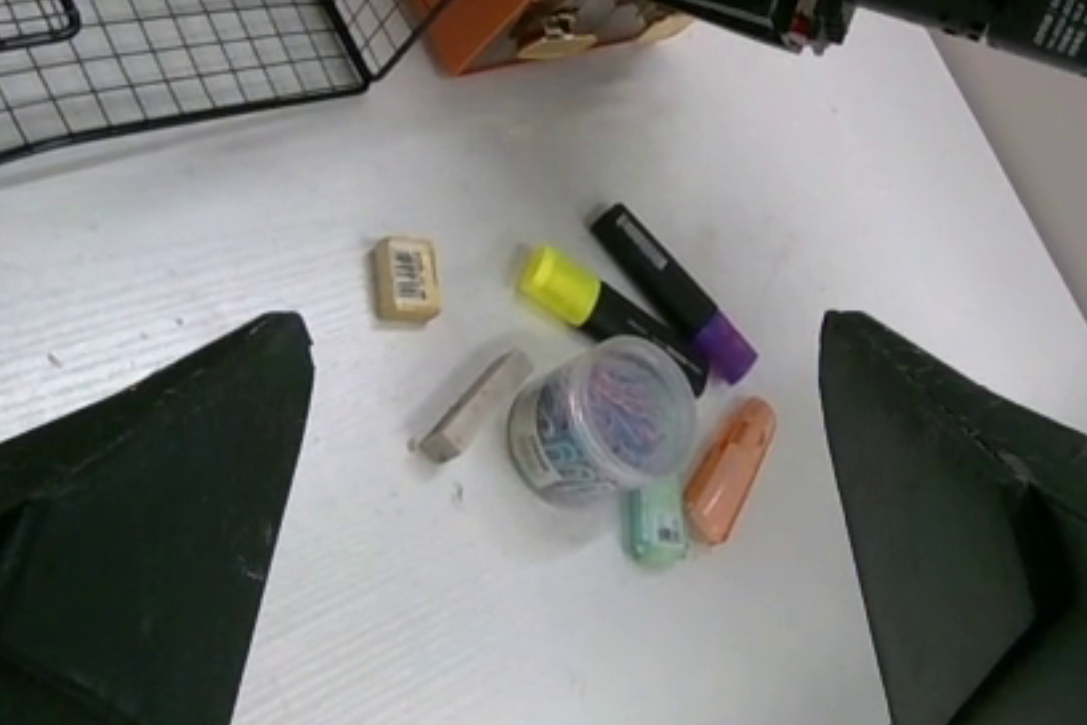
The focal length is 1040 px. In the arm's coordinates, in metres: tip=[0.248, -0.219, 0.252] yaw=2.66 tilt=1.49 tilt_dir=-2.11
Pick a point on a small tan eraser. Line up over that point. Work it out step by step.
Small tan eraser: pixel (405, 264)
Spot straight below the gripper: (116, 632)
Error right in the picture: about 0.074 m
Error up in the picture: about 0.149 m
Picture right, in the arm's axes = (cos(yaw), sin(yaw)) = (cos(2.66), sin(2.66)) = (-0.886, 0.463)
Picture up, in the arm's axes = (-sin(yaw), cos(yaw)) = (-0.463, -0.886)
Move = error right * picture right + error up * picture up = 0.074 * (-0.886, 0.463) + 0.149 * (-0.463, -0.886) = (-0.135, -0.098) m
New position = tip + move = (0.248, -0.219) + (-0.135, -0.098) = (0.113, -0.317) m
Length of the move = sqrt((-0.135)^2 + (-0.098)^2) = 0.167 m
Lined up already (within 0.02 m)? 0.167 >= 0.02, so no
